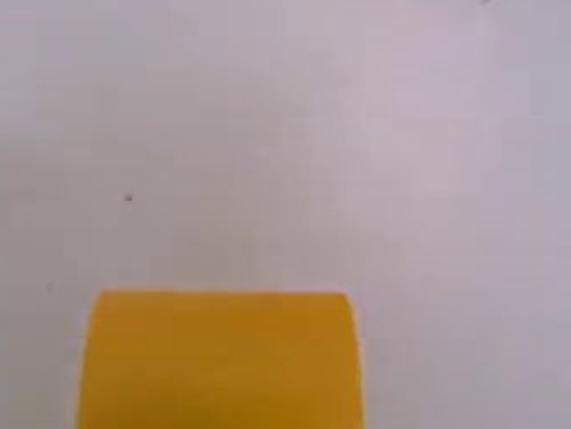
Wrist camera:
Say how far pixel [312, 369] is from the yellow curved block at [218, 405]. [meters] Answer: About 0.012 m, straight-line.
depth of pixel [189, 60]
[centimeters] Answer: Around 13.3 cm.
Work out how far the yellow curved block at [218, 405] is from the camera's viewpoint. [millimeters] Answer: 72 mm, roughly.
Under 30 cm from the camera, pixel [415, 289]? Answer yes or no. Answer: Yes
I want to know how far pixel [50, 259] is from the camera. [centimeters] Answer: Pixel [50, 259] sits about 13.6 cm away.
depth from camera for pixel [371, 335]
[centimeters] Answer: Pixel [371, 335] sits about 14.2 cm away.
